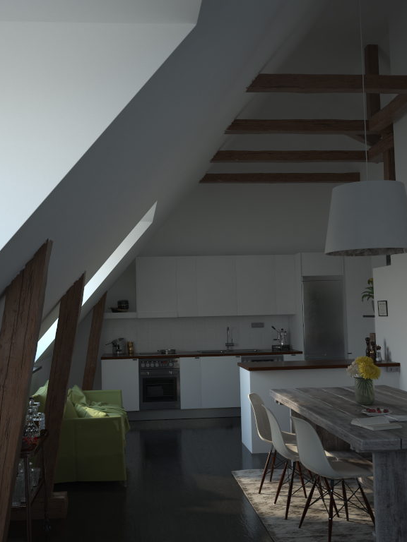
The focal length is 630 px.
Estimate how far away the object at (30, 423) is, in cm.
400.6
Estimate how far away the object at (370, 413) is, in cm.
432.5
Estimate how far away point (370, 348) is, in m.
7.186
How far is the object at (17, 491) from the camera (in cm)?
371.9
